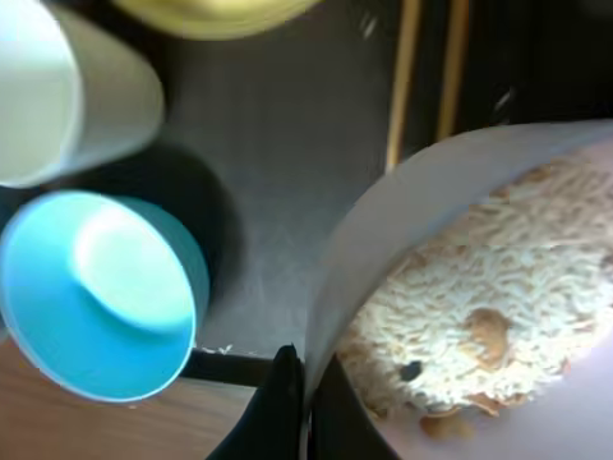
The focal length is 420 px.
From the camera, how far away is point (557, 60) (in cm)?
19.0

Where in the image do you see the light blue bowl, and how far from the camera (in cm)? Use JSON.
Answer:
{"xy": [95, 302], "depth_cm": 26.4}

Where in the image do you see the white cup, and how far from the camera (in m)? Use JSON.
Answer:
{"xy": [5, 83], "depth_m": 0.186}

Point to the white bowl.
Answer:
[574,205]

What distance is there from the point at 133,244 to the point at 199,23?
132mm

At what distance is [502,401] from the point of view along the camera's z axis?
13.7cm

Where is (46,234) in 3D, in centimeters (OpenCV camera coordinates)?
(-14.7, 0.3, 23.1)

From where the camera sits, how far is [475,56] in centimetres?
19.6

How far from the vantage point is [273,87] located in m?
0.22

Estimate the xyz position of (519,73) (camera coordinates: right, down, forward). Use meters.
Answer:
(0.100, -0.074, 0.194)

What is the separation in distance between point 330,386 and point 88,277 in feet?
0.78

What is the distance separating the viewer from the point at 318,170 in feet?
0.73

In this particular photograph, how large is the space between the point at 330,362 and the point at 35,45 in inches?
8.03

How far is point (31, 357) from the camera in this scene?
230mm

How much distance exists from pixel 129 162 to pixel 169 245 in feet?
0.24

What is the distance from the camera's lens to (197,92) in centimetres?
22.3

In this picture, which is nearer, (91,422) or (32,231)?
(32,231)

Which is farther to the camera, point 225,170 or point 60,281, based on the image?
point 60,281

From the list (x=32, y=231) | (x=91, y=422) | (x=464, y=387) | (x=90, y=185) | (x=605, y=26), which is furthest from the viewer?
(x=91, y=422)

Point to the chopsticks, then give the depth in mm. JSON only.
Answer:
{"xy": [408, 78], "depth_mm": 203}

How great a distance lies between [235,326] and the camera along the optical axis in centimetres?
25.3
